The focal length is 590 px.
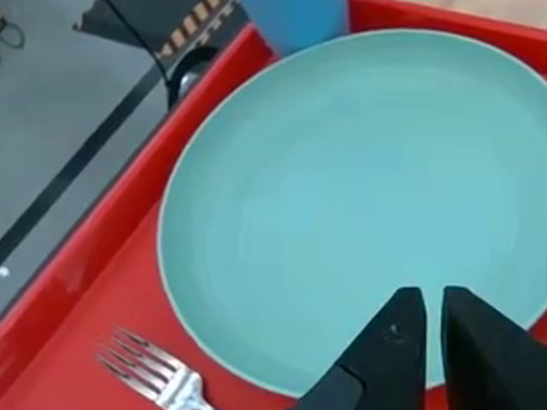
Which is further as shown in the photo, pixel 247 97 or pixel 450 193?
pixel 247 97

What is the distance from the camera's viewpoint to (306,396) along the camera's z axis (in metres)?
0.07

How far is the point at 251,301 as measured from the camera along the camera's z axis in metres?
0.35

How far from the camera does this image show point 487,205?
328mm

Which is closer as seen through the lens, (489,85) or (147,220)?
(489,85)

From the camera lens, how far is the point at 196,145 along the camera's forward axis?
395mm

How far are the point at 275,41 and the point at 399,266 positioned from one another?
182 millimetres

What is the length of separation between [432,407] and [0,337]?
25.9 centimetres

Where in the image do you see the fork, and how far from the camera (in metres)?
[171,385], 0.344 metres

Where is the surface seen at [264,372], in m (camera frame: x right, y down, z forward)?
(-0.003, 0.084, 0.301)

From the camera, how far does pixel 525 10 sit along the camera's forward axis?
40.6 cm

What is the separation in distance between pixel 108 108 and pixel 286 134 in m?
1.70

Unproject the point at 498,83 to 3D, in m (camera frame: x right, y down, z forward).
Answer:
(0.138, -0.075, 0.348)

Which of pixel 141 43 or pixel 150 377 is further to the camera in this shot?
pixel 141 43

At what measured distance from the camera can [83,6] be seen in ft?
7.86

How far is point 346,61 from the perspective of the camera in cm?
40.1

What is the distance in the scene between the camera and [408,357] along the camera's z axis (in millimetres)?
73

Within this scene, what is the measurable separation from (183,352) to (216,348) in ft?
0.16
